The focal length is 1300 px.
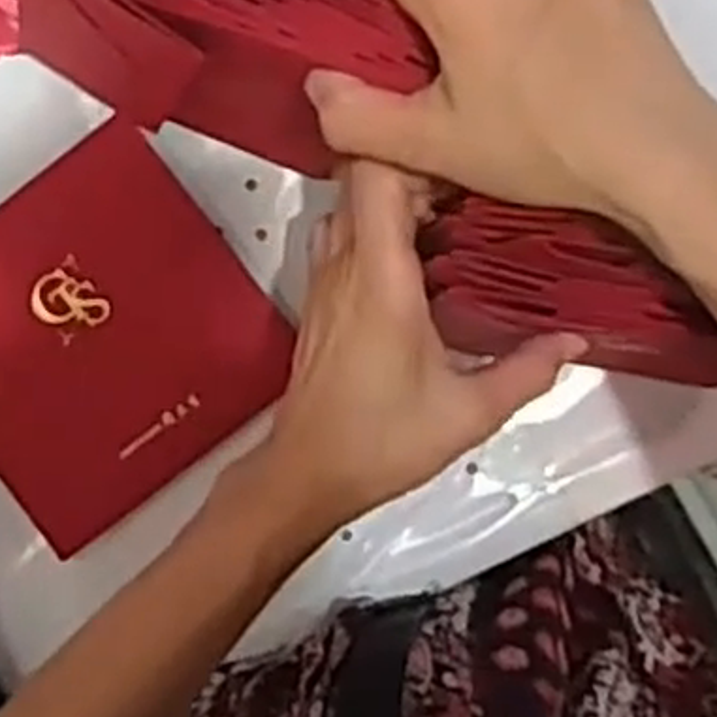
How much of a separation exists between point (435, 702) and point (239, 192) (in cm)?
22.0

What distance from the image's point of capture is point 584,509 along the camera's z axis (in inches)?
23.14

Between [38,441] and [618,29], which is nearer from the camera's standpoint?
[618,29]

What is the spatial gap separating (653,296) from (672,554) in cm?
64.2

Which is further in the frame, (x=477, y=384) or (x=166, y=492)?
(x=166, y=492)

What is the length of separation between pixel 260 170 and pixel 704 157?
220 millimetres

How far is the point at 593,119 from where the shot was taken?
1.265 feet

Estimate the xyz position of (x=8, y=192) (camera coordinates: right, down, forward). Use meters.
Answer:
(-0.153, -0.072, 0.555)

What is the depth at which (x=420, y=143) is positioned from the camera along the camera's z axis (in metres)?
0.41

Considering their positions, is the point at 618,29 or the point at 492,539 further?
the point at 492,539

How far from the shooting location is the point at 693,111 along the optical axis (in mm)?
393

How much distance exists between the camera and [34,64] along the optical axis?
21.41 inches

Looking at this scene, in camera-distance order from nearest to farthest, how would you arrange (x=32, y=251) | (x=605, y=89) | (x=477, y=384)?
(x=605, y=89) < (x=477, y=384) < (x=32, y=251)

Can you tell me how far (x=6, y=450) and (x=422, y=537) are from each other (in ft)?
0.60

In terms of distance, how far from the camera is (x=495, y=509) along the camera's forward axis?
58.1 centimetres

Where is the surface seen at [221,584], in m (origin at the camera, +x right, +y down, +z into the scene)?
(-0.047, 0.075, 0.442)

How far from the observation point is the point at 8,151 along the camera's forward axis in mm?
551

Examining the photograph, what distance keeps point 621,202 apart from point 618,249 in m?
0.03

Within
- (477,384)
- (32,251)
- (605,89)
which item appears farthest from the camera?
(32,251)

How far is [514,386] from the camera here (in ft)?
1.53

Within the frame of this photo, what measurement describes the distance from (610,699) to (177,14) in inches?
12.36

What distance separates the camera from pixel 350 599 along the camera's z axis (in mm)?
576

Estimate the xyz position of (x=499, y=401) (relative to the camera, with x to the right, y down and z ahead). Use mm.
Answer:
(48, 14, 463)
